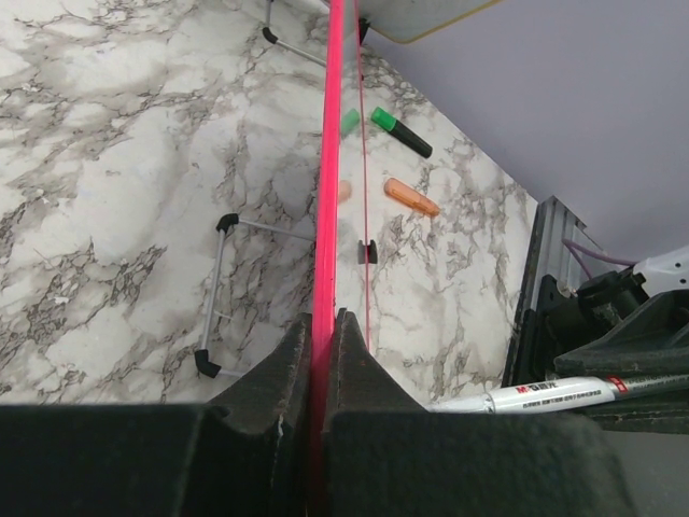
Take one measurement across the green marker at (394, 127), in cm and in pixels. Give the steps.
Real size ≈ 10.5 cm
Edge pixels: (372, 111), (430, 153)
Size in the image = √((430 - 372)² + (153 - 111)²) = 72 px
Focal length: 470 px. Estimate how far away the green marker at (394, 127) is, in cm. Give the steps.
Depth = focal length × real size / size in the image = 470 × 10.5 / 72 = 68.5 cm
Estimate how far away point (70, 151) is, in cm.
39.2
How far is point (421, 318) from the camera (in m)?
0.528
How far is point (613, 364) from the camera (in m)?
0.163
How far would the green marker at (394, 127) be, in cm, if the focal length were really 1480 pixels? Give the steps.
Depth = focal length × real size / size in the image = 1480 × 10.5 / 72 = 215.8 cm
